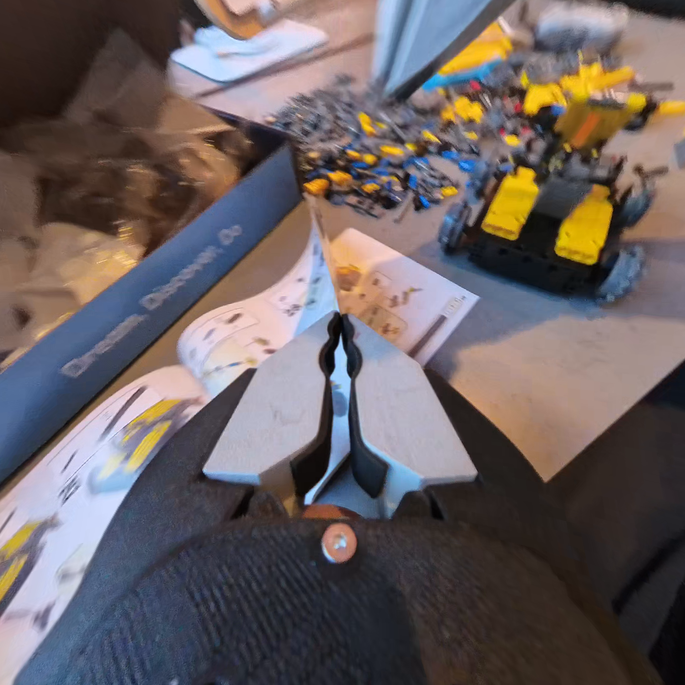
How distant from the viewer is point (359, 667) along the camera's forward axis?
38mm

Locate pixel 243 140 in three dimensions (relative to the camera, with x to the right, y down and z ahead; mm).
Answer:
(-78, -158, 224)

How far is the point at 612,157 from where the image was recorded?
22.4cm

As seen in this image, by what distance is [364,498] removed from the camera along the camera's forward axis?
157 millimetres

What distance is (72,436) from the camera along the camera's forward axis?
0.16 m

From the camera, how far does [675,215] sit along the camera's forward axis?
0.804 feet

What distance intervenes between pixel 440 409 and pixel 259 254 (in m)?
0.22

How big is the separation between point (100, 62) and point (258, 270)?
0.20 metres

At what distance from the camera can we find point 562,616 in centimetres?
4.2

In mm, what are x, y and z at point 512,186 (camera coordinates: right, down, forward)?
(127, -117, 215)

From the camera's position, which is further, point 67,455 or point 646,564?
point 646,564

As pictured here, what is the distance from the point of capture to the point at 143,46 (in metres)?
0.23

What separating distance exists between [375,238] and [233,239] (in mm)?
119

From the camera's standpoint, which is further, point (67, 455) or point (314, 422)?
point (67, 455)

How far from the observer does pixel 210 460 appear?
0.07 meters

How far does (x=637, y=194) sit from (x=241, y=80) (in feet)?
1.69

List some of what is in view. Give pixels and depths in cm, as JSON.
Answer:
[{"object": "dark blue box", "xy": [148, 315], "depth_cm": 19.7}, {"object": "open instruction booklet", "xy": [389, 296], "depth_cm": 21.9}]

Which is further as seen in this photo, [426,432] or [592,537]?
[592,537]
